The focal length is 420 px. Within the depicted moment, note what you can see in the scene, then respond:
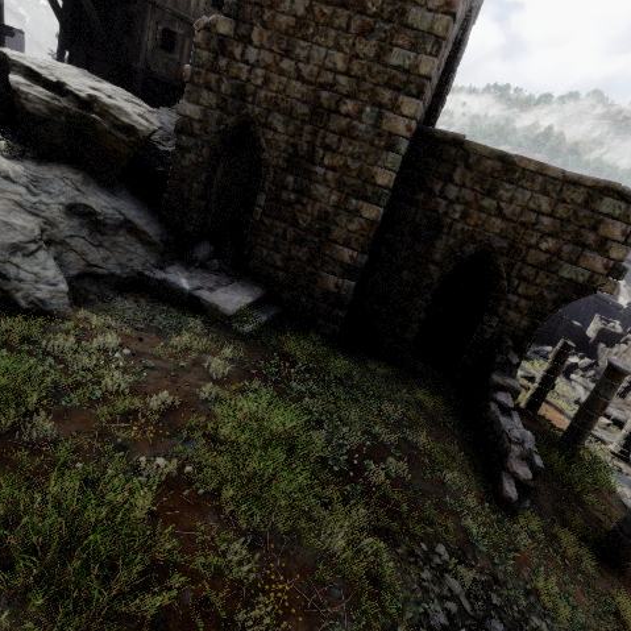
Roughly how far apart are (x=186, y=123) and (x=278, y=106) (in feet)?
8.75

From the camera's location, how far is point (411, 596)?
5.19 metres

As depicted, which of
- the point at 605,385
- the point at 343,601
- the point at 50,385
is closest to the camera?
the point at 343,601

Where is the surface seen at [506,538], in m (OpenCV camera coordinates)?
(3.26, 3.79, 7.18)

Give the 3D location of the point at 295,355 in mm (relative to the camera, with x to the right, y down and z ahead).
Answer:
(-433, 877, 9362)

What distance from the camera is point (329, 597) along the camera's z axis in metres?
4.65

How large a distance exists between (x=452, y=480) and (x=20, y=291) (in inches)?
325

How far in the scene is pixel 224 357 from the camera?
7958mm

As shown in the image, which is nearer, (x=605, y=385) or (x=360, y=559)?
(x=360, y=559)

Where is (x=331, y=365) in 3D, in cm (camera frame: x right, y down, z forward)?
(36, 111, 937)

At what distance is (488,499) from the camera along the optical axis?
801cm

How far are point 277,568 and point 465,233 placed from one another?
9205mm

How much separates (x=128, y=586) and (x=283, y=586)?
1.64m

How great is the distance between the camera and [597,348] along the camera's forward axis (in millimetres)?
25592

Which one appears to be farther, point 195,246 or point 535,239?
point 195,246

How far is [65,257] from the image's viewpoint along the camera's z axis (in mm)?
8775

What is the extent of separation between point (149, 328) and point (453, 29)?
968 cm

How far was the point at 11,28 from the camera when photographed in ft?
50.3

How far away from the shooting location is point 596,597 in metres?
7.39

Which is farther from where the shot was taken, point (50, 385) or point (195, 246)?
point (195, 246)

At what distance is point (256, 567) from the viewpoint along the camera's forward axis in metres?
4.45

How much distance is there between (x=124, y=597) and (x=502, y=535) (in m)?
6.31

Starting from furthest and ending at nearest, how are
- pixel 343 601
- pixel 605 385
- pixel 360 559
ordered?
pixel 605 385 → pixel 360 559 → pixel 343 601
